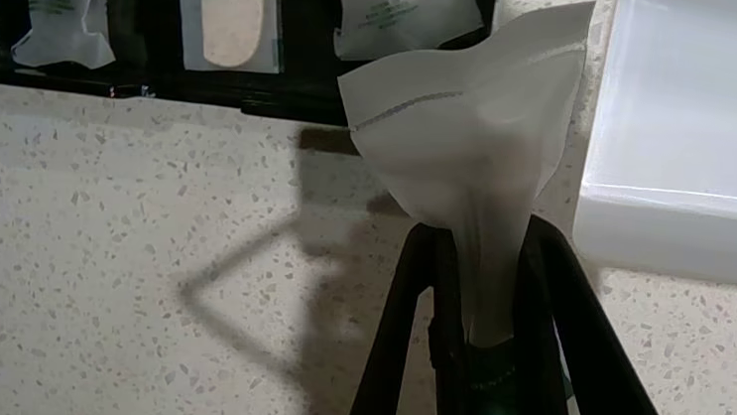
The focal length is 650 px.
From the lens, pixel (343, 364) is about 11.8 in away.
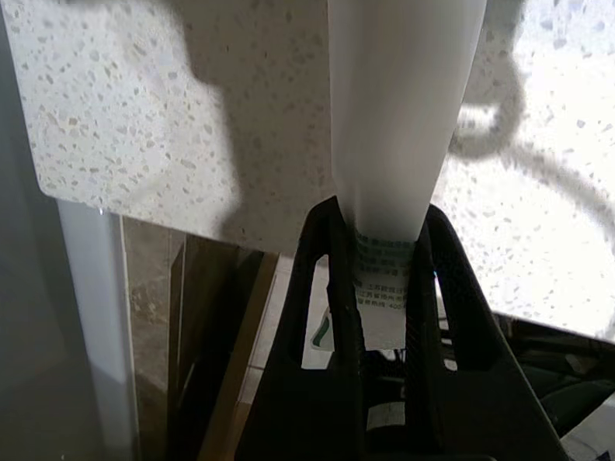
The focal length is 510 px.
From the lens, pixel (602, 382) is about 16.4 in away.
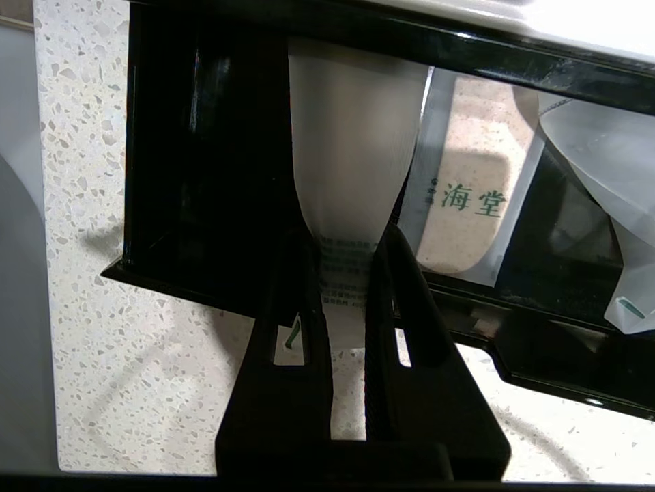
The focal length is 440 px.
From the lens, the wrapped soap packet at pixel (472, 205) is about 6.0 in away.
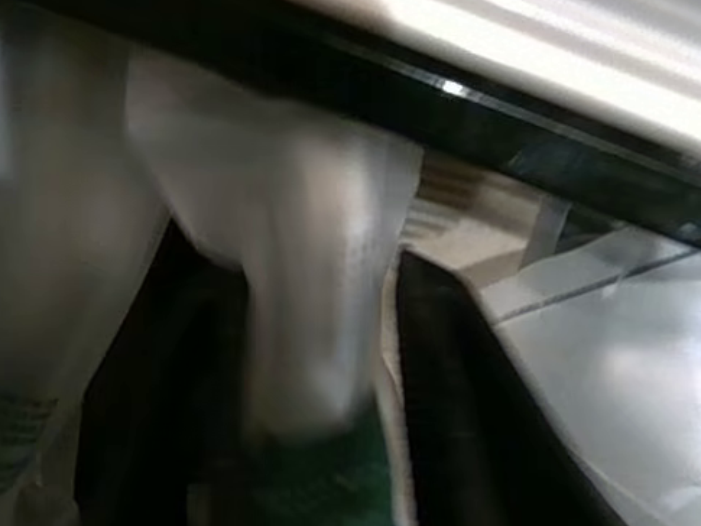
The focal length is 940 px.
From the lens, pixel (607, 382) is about 5.5 in away.
